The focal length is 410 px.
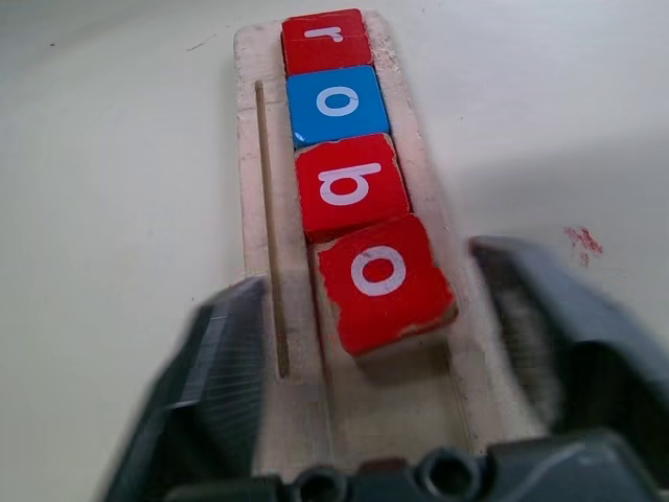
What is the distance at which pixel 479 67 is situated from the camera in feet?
0.51

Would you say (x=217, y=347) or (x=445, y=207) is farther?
(x=445, y=207)

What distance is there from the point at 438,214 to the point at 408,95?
0.159 feet

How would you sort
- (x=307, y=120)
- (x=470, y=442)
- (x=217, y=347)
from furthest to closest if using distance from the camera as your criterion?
(x=307, y=120)
(x=470, y=442)
(x=217, y=347)

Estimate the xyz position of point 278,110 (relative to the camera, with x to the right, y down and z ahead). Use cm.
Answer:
(-1.7, -4.7, 13.8)

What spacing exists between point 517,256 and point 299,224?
61 millimetres

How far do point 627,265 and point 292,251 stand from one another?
10.0 cm

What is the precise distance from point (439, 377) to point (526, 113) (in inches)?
3.95

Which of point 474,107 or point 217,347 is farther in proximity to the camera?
point 474,107

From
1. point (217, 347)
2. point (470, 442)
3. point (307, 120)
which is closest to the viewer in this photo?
point (217, 347)

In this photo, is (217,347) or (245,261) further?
(245,261)

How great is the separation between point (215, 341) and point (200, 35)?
0.13m

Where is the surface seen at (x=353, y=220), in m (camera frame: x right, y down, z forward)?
(0.007, -0.009, 0.115)

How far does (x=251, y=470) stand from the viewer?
0.238 feet

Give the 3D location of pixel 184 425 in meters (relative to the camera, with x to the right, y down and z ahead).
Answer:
(-0.022, 0.027, 0.064)

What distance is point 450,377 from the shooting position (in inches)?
4.13

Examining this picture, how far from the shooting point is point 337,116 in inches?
5.22

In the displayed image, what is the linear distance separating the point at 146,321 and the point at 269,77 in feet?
0.30

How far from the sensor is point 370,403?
102 mm

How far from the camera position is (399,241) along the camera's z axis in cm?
10.8

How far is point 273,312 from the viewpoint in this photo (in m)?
0.11

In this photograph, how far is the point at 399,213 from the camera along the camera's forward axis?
11.4cm

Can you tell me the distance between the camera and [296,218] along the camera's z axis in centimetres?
12.2
